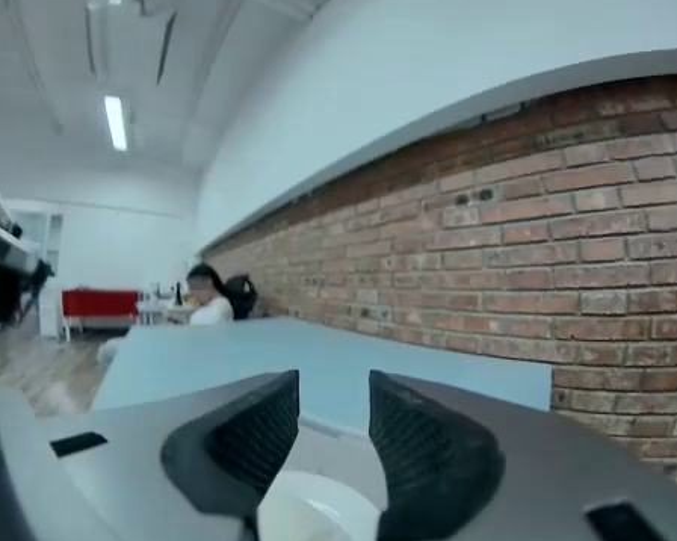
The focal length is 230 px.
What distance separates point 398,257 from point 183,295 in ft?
5.682

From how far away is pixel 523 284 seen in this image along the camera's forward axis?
48.5 centimetres

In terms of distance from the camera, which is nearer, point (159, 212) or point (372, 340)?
point (372, 340)

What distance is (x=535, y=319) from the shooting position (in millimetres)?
457

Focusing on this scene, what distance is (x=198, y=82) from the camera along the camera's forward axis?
1.756 metres

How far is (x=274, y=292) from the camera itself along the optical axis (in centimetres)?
146.9

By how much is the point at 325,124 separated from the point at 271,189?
1.743 ft

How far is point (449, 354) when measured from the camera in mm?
598

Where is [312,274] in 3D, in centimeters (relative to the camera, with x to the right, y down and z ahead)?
(-13.5, 2.0, 116.0)

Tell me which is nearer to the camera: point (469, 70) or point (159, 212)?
point (469, 70)

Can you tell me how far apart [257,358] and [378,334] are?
0.443 metres

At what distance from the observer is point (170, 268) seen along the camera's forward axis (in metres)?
3.161

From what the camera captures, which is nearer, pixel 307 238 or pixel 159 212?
pixel 307 238

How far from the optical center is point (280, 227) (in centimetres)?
144.5

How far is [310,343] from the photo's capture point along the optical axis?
0.748m

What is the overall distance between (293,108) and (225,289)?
1.147 meters

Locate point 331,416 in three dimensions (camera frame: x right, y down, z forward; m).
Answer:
(-0.010, 0.232, 0.330)
